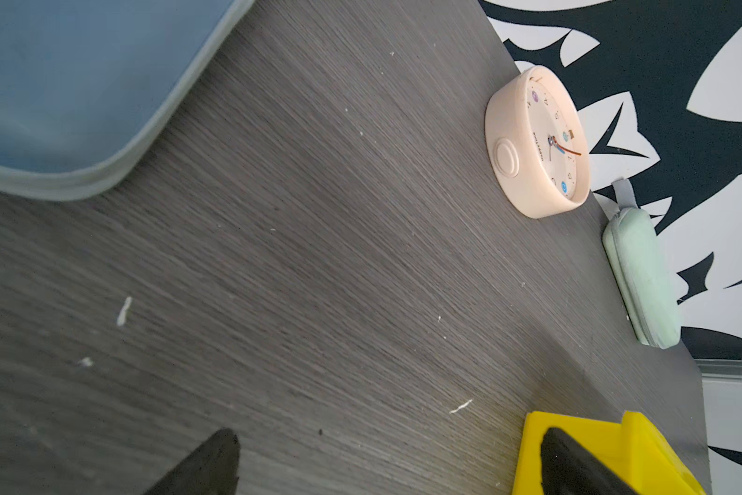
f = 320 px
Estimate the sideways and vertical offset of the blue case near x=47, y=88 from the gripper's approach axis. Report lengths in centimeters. 8.3 centimeters left, 9.1 centimeters up
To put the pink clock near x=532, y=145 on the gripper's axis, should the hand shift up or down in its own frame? Up
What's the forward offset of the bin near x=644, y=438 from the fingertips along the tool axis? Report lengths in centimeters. About 6.8 centimeters
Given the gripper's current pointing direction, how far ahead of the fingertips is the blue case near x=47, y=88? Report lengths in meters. About 0.030 meters
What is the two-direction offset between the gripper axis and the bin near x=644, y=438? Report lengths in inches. 6.6 inches right, 3.4 inches down
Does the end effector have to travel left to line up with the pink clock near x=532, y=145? No
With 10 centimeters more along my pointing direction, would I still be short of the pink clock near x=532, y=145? Yes
